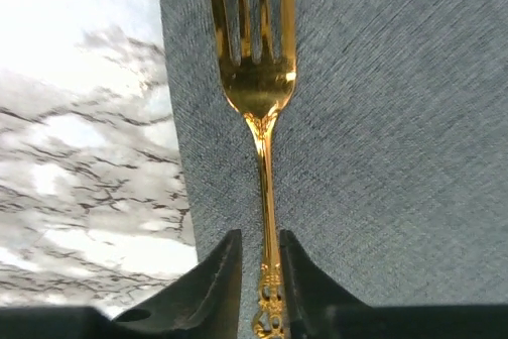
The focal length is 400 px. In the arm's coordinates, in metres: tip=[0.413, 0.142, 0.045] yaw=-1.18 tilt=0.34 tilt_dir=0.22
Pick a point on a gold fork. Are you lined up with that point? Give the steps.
Gold fork: pixel (257, 83)
Spot straight below the gripper: (259, 205)
Error right in the image ≈ 0.001 m
Error up in the image ≈ 0.054 m
Image right, in the arm's axes = (cos(yaw), sin(yaw)) = (cos(-1.18), sin(-1.18)) = (0.381, -0.925)
Image up, in the arm's axes = (-sin(yaw), cos(yaw)) = (0.925, 0.381)
Move = error right · image right + error up · image up = 0.001 · (0.381, -0.925) + 0.054 · (0.925, 0.381) = (0.050, 0.020) m
New position = tip + move = (0.413, 0.142) + (0.050, 0.020) = (0.463, 0.162) m
Distance to move = √(0.050² + 0.020²) = 0.054 m
Lined up (within 0.02 m)? 0.054 ≥ 0.02, so no
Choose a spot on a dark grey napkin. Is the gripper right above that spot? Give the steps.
Dark grey napkin: pixel (436, 139)
Spot straight below the gripper: (259, 205)
Error right in the image ≈ 0.073 m
Error up in the image ≈ 0.027 m
Image right, in the arm's axes = (cos(yaw), sin(yaw)) = (cos(-1.18), sin(-1.18)) = (0.381, -0.925)
Image up, in the arm's axes = (-sin(yaw), cos(yaw)) = (0.925, 0.381)
Move = error right · image right + error up · image up = 0.073 · (0.381, -0.925) + 0.027 · (0.925, 0.381) = (0.053, -0.057) m
New position = tip + move = (0.413, 0.142) + (0.053, -0.057) = (0.466, 0.085) m
Distance to move = √(0.053² + (-0.057)²) = 0.078 m
Lined up (within 0.02 m)? 0.078 ≥ 0.02, so no
